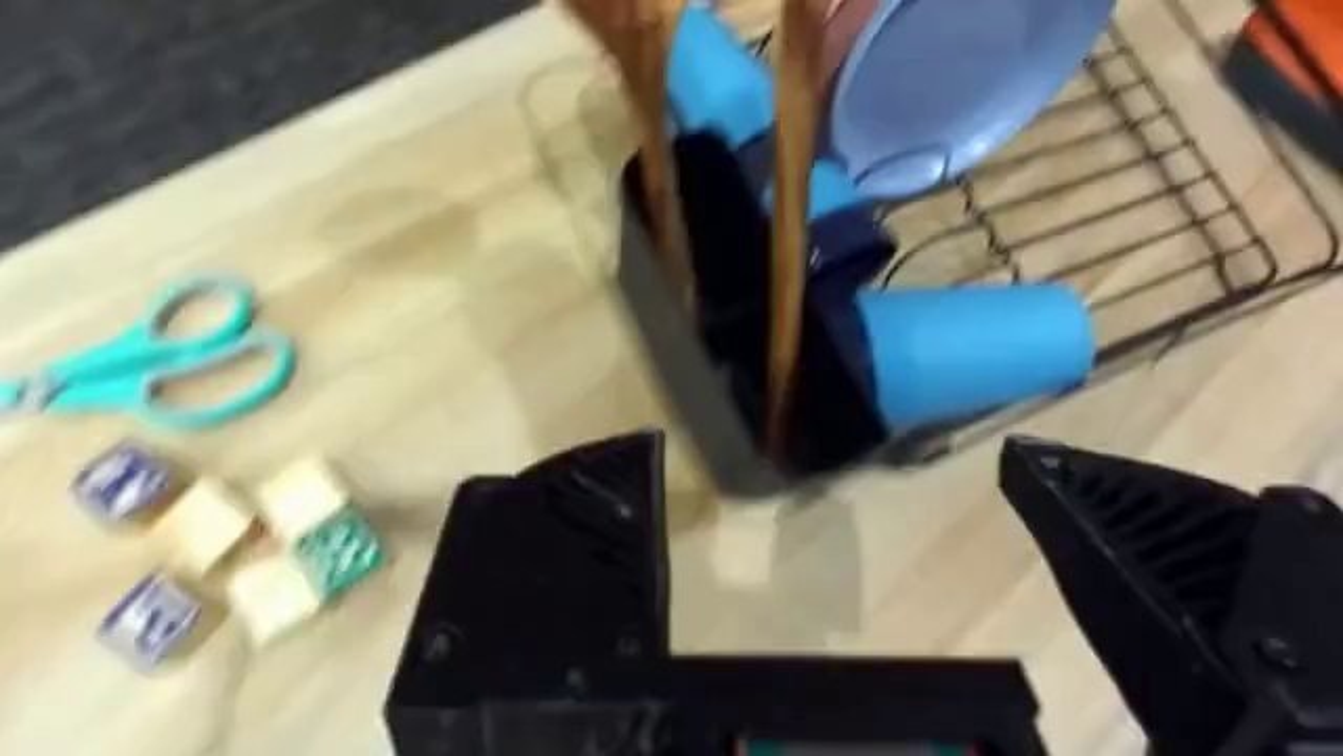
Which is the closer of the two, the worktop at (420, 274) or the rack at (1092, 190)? The worktop.
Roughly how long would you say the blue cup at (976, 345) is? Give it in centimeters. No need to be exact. Approximately 10 cm.
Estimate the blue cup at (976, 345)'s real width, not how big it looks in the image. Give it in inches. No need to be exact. Approximately 2 in.
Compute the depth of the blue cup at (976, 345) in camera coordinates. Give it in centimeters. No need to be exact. Approximately 34 cm.
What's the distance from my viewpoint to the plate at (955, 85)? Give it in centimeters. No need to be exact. Approximately 43 cm.
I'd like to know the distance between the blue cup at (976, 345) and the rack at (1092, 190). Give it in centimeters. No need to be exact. Approximately 25 cm.
